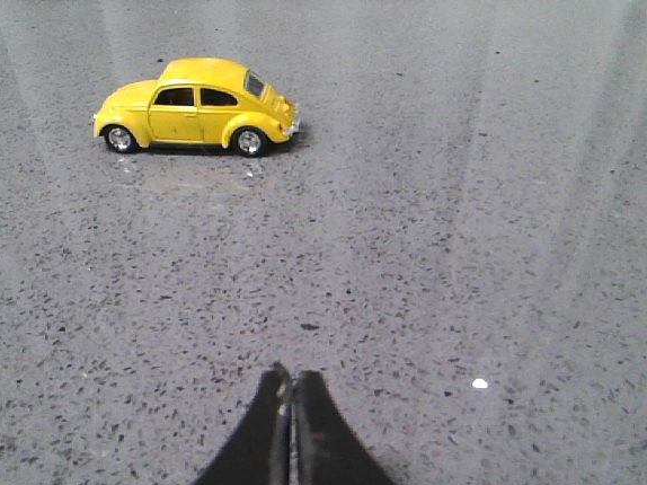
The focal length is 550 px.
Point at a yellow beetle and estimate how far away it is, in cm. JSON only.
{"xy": [204, 100], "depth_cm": 28.4}
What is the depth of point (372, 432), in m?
0.158
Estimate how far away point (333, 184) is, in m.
0.270
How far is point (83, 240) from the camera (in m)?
0.236
